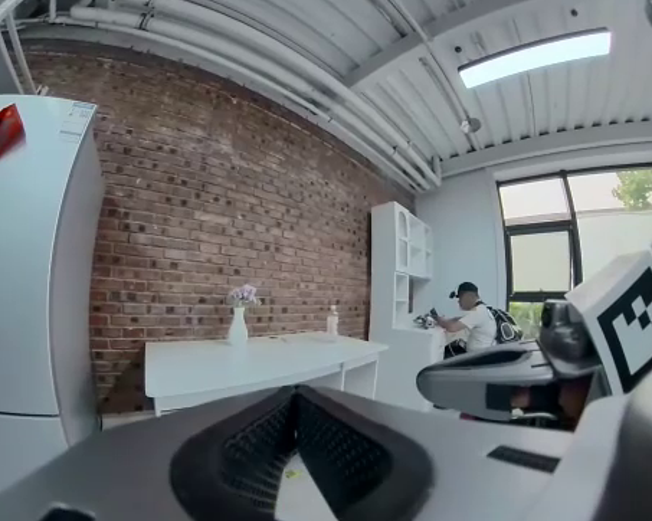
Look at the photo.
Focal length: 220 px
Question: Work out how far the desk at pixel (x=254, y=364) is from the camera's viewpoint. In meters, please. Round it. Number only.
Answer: 0.76

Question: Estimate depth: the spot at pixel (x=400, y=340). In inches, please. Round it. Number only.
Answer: 69

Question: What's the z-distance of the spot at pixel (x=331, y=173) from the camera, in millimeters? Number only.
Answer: 1894

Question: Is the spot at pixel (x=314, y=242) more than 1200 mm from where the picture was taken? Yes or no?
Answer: Yes

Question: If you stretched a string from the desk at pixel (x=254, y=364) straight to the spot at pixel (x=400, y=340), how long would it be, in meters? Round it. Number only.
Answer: 1.40

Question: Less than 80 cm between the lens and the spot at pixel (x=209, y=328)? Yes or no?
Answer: No

